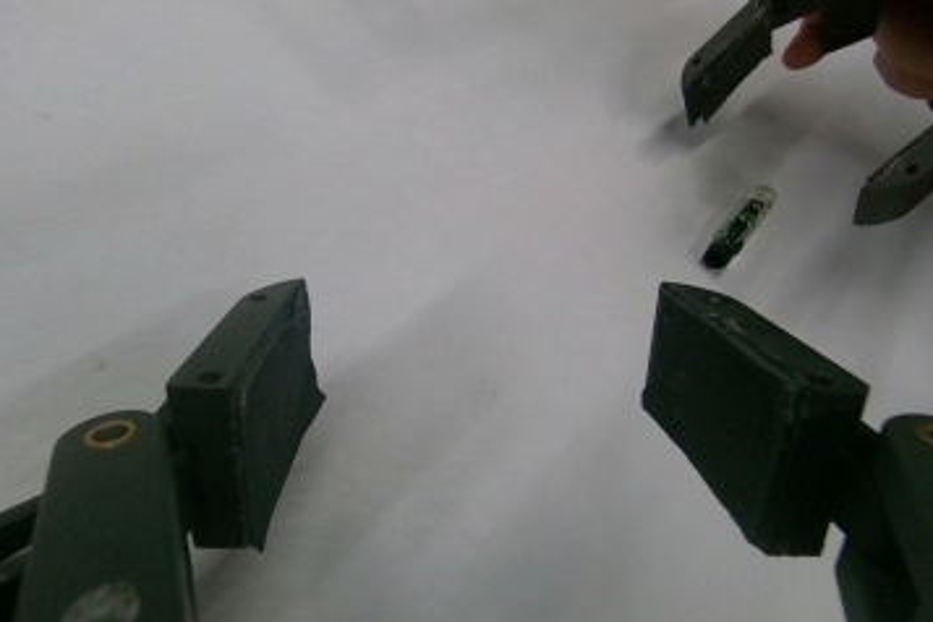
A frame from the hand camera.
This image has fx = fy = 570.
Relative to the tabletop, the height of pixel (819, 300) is 0.0 cm.
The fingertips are 2.9 cm off the tabletop.
